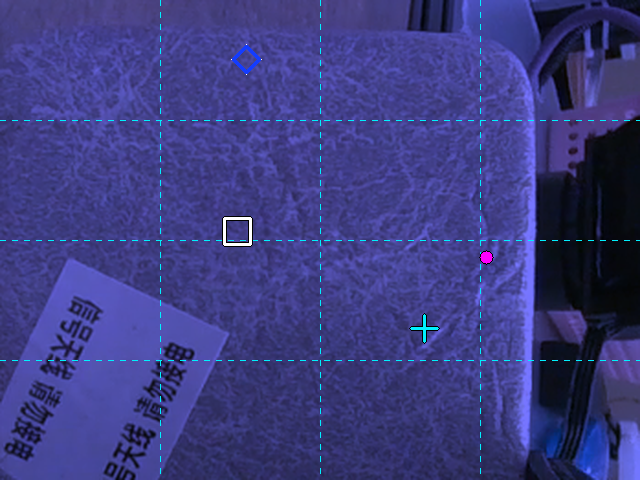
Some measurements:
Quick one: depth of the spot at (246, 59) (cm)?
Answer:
8.2 centimetres
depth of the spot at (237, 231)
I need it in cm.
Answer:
8.3 centimetres
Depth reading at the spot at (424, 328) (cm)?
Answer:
8.4 centimetres
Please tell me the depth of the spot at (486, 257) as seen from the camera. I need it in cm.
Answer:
8.5 centimetres
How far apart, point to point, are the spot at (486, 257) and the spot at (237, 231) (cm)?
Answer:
2.9 centimetres
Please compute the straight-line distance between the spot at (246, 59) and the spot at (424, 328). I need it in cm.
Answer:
3.7 centimetres
